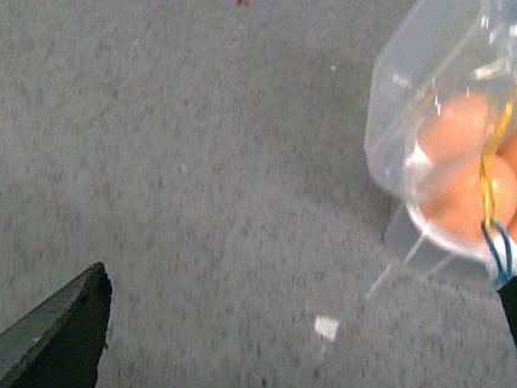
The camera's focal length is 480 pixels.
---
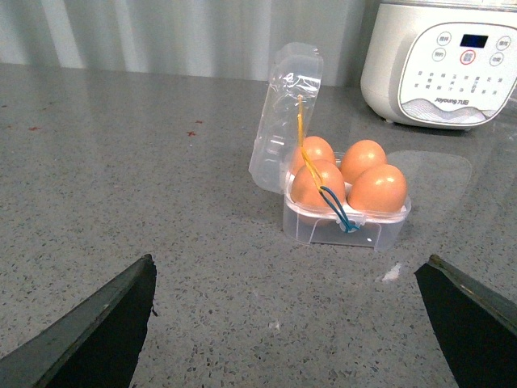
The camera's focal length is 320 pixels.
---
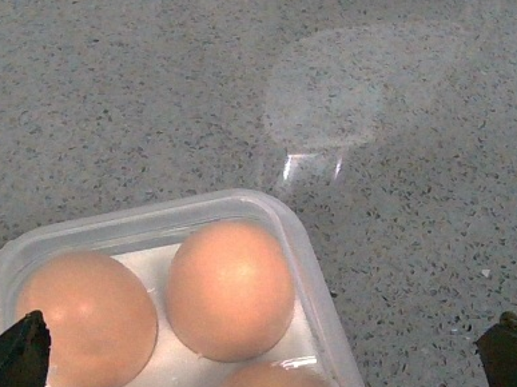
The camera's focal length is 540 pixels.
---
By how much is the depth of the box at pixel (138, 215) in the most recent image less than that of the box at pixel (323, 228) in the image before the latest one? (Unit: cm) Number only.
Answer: 9.6
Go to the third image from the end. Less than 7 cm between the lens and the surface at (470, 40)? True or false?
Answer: false
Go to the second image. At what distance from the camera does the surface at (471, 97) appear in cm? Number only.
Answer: 44.1
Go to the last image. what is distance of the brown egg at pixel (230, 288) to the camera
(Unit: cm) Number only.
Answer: 14.9
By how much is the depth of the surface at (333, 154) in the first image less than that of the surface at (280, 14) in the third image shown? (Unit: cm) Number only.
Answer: 4.5
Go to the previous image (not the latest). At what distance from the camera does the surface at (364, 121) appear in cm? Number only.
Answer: 52.5
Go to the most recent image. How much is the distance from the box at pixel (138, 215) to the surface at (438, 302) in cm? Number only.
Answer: 13.1
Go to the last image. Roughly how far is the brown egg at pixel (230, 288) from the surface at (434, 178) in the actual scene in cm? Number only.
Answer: 14.6
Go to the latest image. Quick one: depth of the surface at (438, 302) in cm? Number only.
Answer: 21.8
